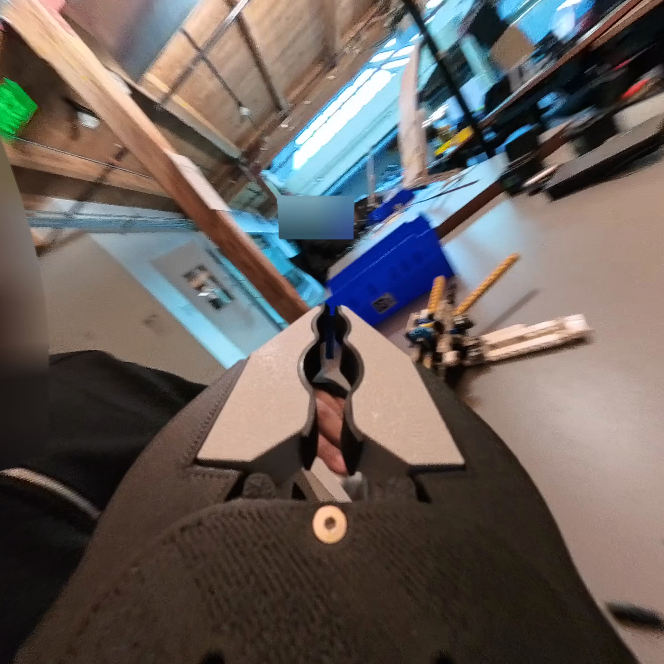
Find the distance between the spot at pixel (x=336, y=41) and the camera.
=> Approximately 4.46 metres.
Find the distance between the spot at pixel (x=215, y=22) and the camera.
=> Approximately 3.05 metres.
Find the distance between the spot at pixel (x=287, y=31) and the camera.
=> Approximately 3.93 metres.
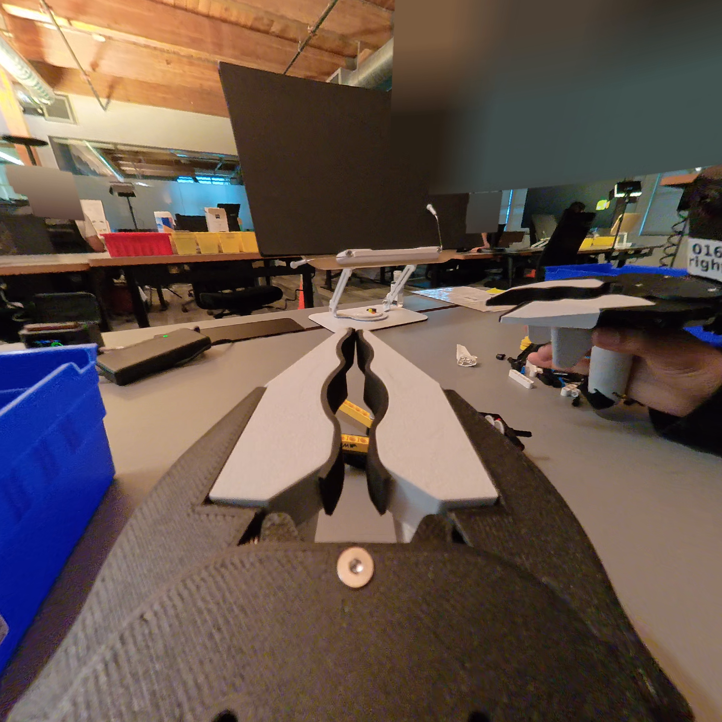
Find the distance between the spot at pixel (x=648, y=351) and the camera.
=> Approximately 0.24 metres.
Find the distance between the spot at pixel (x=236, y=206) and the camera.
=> Approximately 3.92 metres.
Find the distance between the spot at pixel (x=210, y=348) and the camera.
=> Approximately 0.46 metres.
